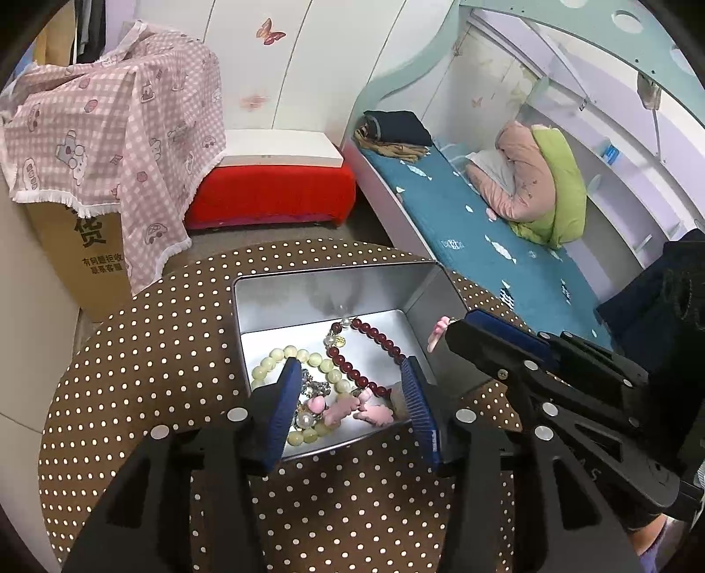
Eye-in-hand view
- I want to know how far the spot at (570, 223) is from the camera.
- Maybe 1019 mm.
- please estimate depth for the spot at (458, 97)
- Close to 1205 mm.
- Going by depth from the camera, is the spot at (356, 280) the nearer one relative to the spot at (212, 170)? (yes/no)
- Yes.
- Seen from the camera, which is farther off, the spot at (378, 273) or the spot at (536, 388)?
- The spot at (378, 273) is the more distant one.
